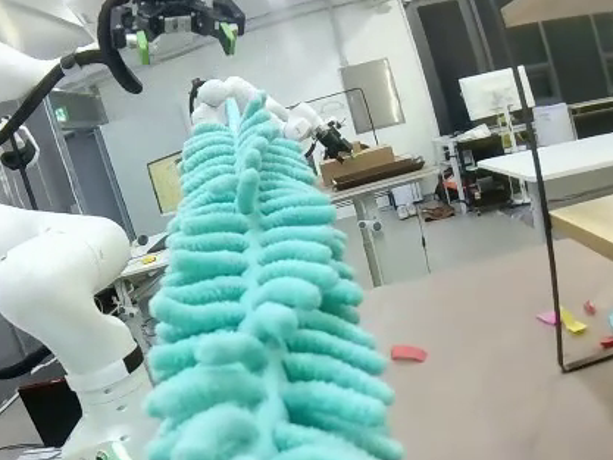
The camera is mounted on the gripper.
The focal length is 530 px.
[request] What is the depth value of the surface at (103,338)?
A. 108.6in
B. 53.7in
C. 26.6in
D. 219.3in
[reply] C. 26.6in
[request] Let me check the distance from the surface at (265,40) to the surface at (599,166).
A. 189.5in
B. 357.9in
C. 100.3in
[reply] A. 189.5in
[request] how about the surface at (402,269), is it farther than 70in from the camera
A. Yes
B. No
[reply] A. Yes
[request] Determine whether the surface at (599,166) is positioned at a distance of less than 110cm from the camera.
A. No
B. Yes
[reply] A. No
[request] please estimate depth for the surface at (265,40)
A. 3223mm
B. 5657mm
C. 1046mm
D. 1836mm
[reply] B. 5657mm
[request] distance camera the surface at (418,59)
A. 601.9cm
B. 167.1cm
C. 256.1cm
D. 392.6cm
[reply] A. 601.9cm
